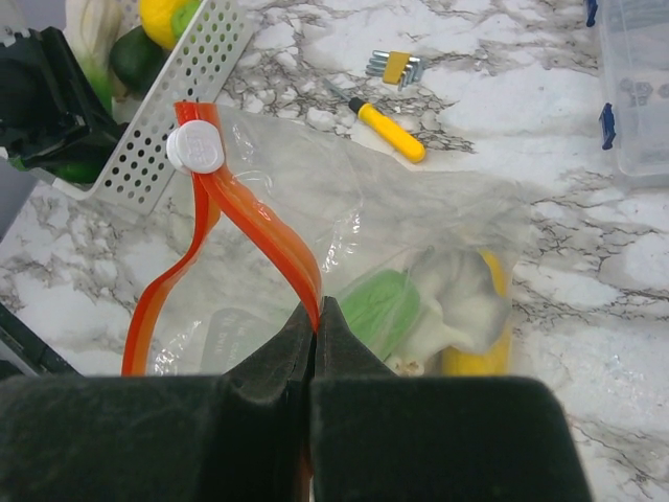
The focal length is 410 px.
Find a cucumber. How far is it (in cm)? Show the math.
Location: (136, 58)
Endpoints: (119, 80), (155, 44)
Span in pixels = √((155 − 119)² + (80 − 44)²) = 51 px
True span ≈ 6.3 cm
Distance = focal length × true span / span in pixels = 410 × 6.3 / 51 = 50.6 cm
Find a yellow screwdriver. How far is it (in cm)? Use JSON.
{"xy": [389, 130], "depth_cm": 38.7}
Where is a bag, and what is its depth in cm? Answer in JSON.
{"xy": [414, 251], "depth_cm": 33.5}
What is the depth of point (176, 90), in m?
0.440
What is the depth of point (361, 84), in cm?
43.3
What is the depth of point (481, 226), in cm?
34.8
